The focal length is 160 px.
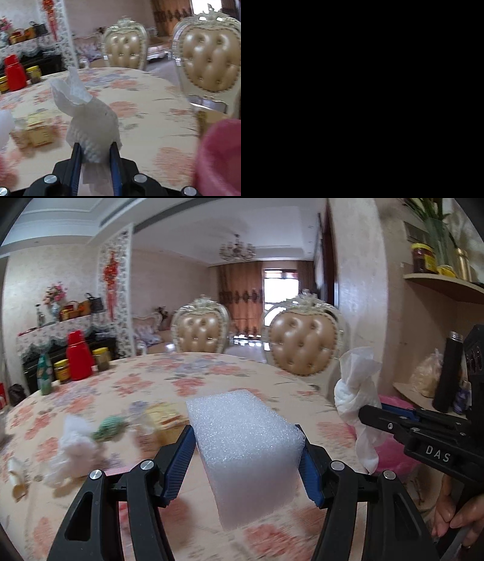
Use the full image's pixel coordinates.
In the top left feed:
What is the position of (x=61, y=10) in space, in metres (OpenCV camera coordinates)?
(-0.924, -1.479, 2.307)

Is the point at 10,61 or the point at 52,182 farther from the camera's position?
the point at 10,61

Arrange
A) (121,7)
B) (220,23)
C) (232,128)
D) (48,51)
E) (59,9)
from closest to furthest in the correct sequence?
(232,128), (220,23), (59,9), (48,51), (121,7)

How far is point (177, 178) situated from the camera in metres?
0.223

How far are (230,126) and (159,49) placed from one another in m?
4.661

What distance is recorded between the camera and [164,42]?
202.82 inches

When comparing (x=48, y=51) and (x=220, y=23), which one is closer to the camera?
(x=220, y=23)

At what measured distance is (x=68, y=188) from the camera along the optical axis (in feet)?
0.227

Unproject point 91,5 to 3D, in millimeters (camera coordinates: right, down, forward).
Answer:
(-654, -2374, 3685)

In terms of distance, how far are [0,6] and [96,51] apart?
90.13 inches

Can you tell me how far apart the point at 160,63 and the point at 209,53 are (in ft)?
12.214

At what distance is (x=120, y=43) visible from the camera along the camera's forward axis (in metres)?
1.449

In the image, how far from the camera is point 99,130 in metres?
0.121

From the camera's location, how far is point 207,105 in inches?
37.82

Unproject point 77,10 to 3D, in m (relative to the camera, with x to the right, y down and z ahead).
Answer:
(-0.938, -2.104, 3.436)

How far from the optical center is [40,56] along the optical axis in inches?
103.49

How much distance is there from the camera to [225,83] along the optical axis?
2.707 ft

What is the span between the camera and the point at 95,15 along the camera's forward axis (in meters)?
3.834

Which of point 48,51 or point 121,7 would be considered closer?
point 48,51

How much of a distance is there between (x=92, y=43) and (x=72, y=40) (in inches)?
46.42

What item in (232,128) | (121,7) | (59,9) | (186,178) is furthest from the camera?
(121,7)

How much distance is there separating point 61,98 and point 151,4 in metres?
6.218

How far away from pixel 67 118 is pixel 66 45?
8.126 feet
